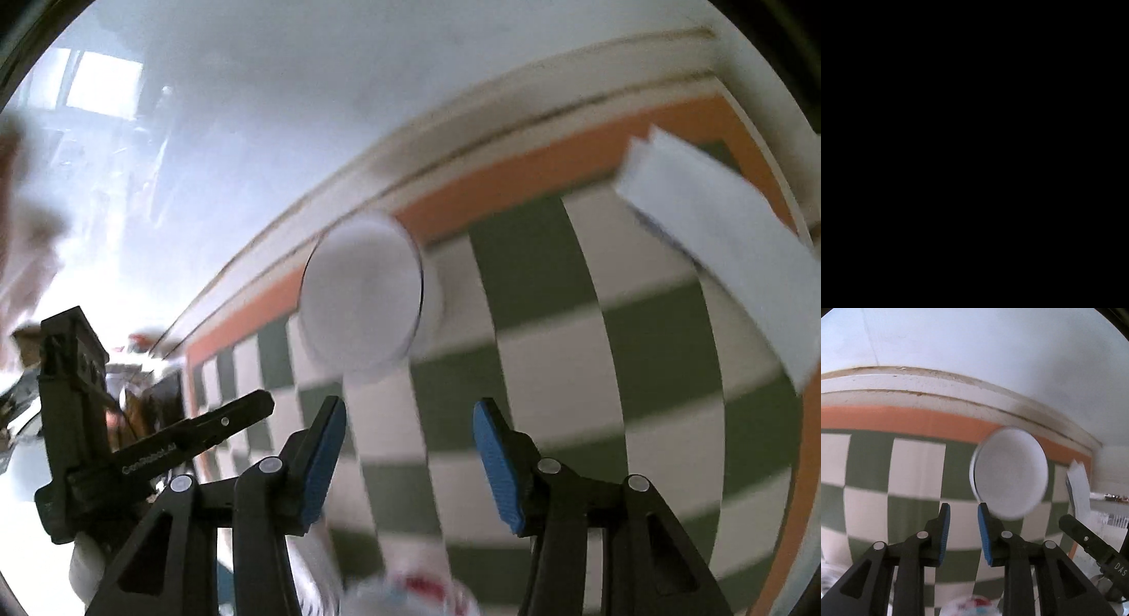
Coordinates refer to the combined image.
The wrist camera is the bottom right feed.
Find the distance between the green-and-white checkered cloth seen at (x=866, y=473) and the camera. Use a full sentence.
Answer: The range from the camera to the green-and-white checkered cloth seen at (x=866, y=473) is 6.5 in.
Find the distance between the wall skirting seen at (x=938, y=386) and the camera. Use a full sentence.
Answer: The range from the camera to the wall skirting seen at (x=938, y=386) is 7.5 in.
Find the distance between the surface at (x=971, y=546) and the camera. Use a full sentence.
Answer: The range from the camera to the surface at (x=971, y=546) is 8.2 in.
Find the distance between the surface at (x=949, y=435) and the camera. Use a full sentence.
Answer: The range from the camera to the surface at (x=949, y=435) is 8.2 in.
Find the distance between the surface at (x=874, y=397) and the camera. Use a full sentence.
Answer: The range from the camera to the surface at (x=874, y=397) is 6.7 in.
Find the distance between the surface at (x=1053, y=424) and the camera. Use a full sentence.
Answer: The range from the camera to the surface at (x=1053, y=424) is 10.6 in.
